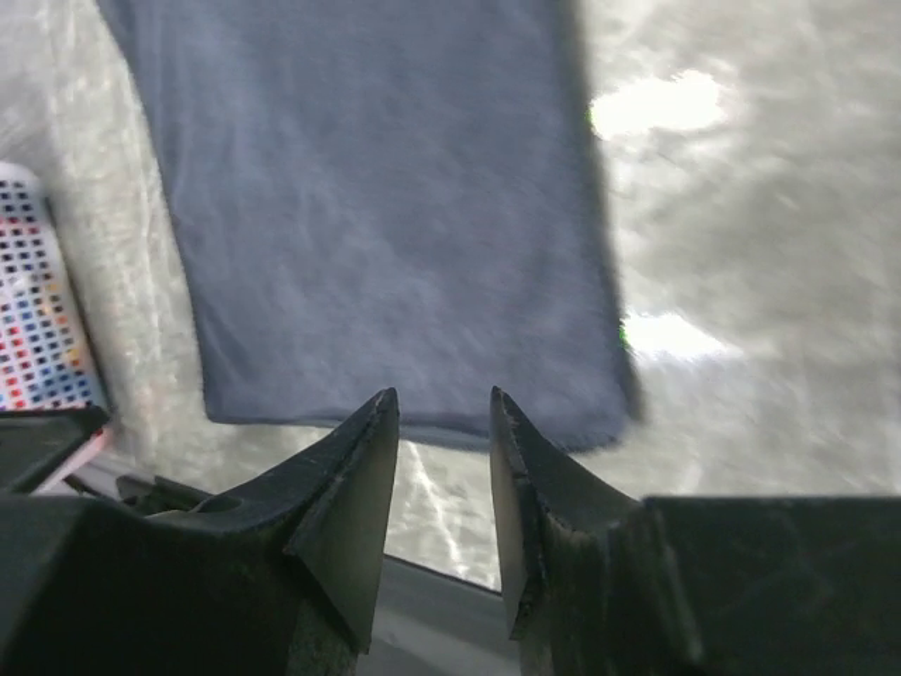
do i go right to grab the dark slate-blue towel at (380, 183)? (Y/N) N
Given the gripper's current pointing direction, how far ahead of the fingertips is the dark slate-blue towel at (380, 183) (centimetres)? 13.0 cm
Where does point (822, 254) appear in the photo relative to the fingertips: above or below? above
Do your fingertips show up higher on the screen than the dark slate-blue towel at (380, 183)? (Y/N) N
